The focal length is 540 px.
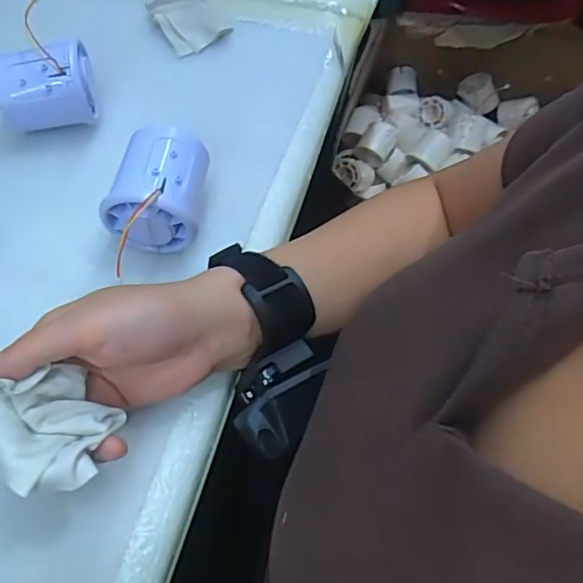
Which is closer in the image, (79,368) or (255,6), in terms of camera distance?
(79,368)

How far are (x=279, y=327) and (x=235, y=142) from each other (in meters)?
0.15

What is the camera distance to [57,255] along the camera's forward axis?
0.32m

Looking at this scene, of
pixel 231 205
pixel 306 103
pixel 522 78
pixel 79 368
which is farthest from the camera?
pixel 522 78

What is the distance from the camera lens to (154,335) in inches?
8.96

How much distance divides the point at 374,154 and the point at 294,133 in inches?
22.17

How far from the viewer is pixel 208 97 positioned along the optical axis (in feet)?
1.21

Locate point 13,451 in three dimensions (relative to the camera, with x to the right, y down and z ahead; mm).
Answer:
(-113, 64, 209)

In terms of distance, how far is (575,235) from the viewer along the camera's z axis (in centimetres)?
19.3

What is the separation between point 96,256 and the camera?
0.32 meters

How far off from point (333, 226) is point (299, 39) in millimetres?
171

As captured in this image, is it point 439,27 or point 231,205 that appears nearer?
point 231,205

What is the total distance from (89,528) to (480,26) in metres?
0.92

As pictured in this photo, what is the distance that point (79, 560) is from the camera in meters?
0.26

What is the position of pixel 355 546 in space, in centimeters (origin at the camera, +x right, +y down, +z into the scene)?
(1.8, 8.0, 19.1)

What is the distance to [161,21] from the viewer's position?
0.39 meters

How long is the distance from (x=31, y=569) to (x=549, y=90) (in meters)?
1.05

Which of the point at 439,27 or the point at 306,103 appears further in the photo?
the point at 439,27

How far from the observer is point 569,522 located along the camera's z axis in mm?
143

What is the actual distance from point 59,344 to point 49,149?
0.19 m

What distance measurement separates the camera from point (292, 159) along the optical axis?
362 mm

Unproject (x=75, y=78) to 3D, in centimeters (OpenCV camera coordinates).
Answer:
(-13.6, -13.4, 31.0)

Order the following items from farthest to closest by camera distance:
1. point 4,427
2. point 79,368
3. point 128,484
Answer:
point 128,484
point 79,368
point 4,427
